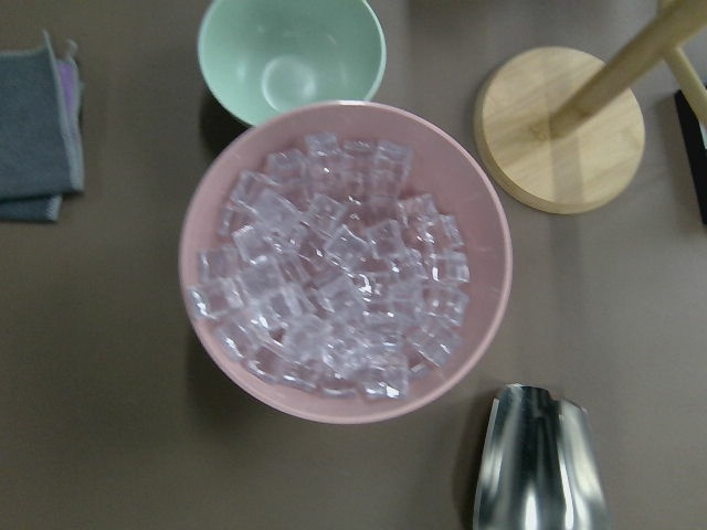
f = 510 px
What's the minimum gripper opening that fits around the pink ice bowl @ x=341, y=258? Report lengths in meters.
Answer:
0.208 m.
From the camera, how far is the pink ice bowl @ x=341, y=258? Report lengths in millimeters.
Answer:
358 mm.
